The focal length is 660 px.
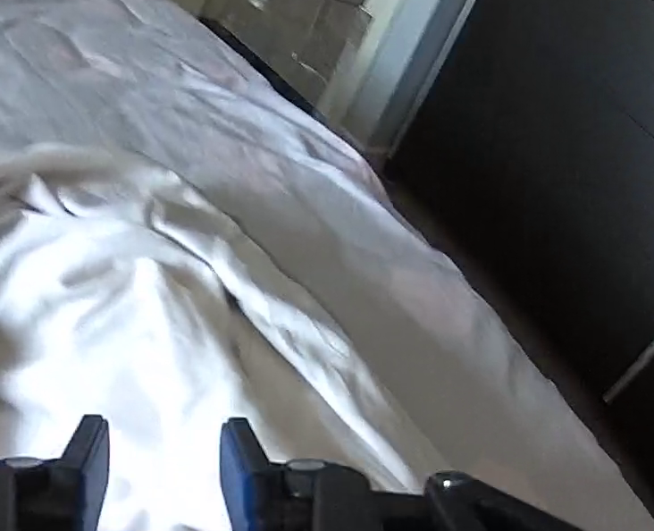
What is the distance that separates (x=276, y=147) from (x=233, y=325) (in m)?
0.343

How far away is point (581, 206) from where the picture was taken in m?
1.410

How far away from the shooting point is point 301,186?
0.562 m

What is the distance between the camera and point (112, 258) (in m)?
0.283

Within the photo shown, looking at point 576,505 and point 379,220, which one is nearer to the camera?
point 576,505

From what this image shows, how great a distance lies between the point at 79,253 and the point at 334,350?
12.1cm

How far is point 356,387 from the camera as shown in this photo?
272 mm

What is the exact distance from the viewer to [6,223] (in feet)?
0.985

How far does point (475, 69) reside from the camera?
5.159ft

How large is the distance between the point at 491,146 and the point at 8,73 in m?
1.262

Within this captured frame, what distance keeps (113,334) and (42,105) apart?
0.991 feet

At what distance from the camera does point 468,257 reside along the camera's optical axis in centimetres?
164.4

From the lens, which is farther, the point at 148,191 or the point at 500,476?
the point at 500,476

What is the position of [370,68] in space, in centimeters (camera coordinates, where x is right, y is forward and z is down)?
(12.9, 173.5, -51.8)

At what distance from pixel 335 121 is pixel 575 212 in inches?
29.03

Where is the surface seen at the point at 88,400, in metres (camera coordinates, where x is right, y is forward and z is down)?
(-0.093, 0.250, 0.054)

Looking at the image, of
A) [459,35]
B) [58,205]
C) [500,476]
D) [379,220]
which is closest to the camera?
[58,205]

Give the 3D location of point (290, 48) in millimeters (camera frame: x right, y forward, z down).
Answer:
(-143, 3090, -1028)

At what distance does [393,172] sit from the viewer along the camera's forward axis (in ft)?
5.905

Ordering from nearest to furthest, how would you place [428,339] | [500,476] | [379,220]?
[500,476], [428,339], [379,220]

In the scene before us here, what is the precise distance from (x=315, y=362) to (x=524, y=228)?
1.338 m

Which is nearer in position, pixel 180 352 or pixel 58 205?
pixel 180 352

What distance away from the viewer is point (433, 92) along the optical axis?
5.467 ft
